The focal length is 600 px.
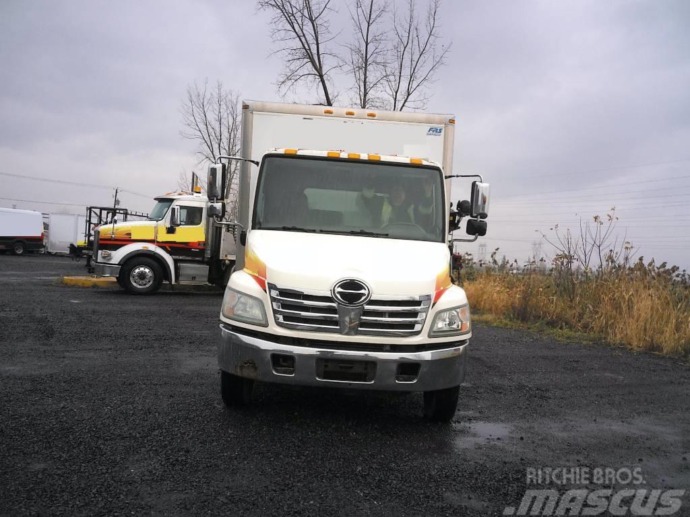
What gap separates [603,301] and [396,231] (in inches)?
270

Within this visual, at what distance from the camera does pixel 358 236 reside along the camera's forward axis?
5430 millimetres

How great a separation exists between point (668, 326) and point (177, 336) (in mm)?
7628

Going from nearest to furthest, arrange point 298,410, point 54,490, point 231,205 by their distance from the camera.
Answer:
point 54,490
point 298,410
point 231,205

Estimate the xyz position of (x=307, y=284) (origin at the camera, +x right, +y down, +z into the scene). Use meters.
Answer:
(-0.28, 0.19, 4.49)

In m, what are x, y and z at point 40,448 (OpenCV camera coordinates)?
(-1.97, 1.23, 3.89)

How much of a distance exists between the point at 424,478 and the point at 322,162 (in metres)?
3.25

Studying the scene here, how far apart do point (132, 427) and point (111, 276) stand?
11516 millimetres

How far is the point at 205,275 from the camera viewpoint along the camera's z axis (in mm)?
15414

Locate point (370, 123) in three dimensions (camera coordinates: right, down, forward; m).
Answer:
(0.32, -1.65, 7.32)

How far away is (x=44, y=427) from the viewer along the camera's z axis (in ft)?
14.3

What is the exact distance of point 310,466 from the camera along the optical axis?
382 centimetres

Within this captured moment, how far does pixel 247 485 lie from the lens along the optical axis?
11.4 feet

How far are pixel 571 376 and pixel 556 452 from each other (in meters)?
3.14

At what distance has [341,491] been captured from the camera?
3465 mm

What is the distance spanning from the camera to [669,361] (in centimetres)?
875

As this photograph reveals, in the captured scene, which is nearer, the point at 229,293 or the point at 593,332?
the point at 229,293

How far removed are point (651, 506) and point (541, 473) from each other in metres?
0.66

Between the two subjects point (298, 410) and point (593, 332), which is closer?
point (298, 410)

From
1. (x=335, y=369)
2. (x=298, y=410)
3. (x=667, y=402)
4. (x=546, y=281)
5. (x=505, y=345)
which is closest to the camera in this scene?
(x=335, y=369)

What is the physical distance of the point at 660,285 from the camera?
1048 cm

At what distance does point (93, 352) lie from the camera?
24.2 feet

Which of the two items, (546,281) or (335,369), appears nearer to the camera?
(335,369)
